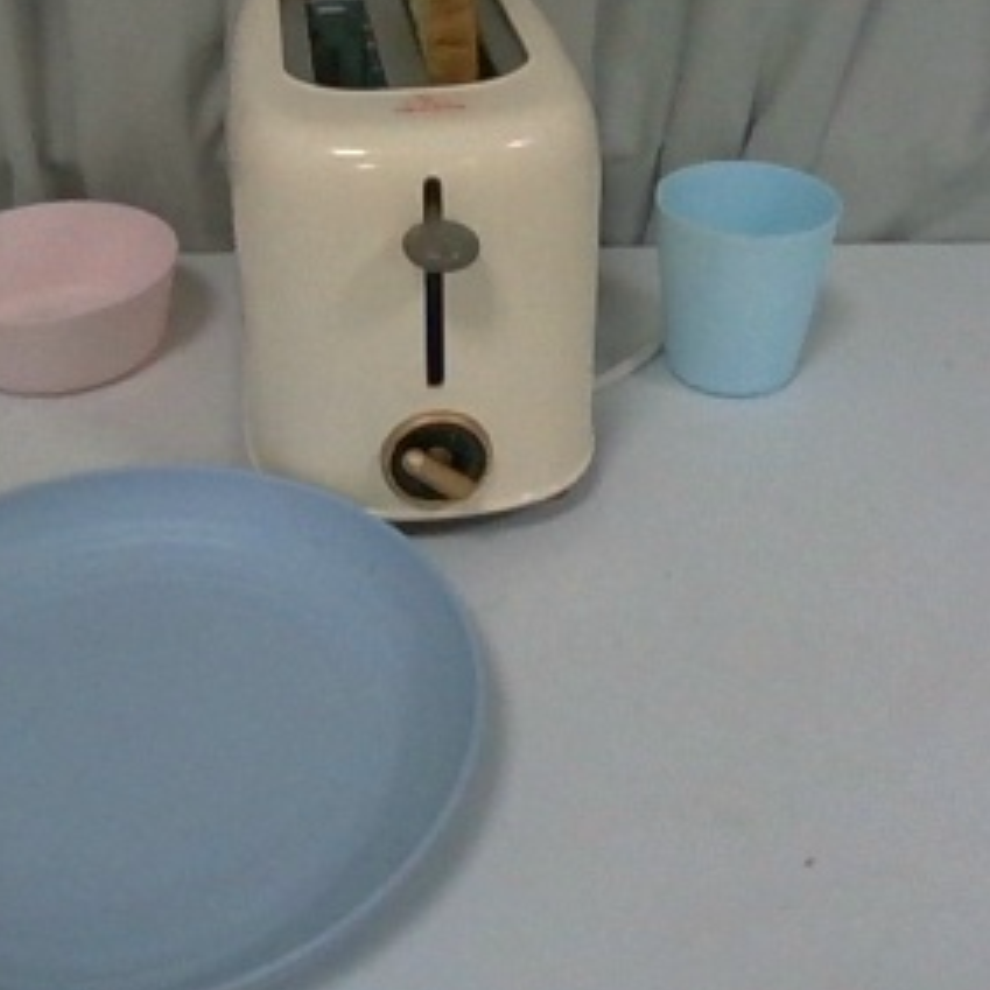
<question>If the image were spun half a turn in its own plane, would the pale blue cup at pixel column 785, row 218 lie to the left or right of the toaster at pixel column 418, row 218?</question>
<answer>left</answer>
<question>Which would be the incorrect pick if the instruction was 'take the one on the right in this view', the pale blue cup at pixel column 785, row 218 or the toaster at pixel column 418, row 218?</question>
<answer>the toaster</answer>
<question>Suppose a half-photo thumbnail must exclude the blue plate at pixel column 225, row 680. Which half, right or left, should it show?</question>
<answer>right</answer>
